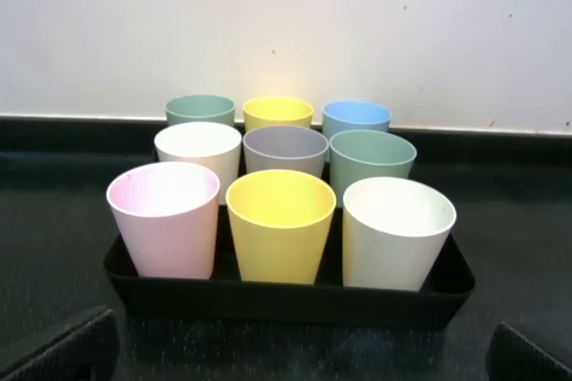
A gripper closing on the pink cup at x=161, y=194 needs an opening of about 6.6 centimetres.
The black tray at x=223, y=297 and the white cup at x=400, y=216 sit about 14.5 centimetres from each other.
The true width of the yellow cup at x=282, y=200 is 6.5 centimetres.
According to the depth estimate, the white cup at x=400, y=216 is 29.7 centimetres from the camera.
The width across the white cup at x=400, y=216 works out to 6.5 centimetres.
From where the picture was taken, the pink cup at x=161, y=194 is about 30.1 centimetres away.
